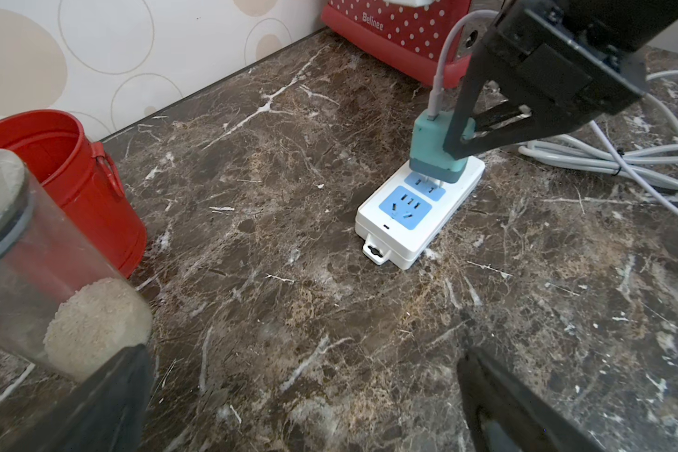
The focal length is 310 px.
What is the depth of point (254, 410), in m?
0.211
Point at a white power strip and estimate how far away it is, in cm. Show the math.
Pixel: (403, 215)
Edge pixels: (389, 179), (443, 224)
Size in pixels = √((443 − 389)² + (224 − 179)²) = 70 px
Real size ≈ 5.9 cm
Distance from the camera = focal length × real size ÷ size in pixels = 310 × 5.9 ÷ 70 = 26.1 cm
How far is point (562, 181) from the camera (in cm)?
32.1
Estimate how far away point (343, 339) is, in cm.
23.6
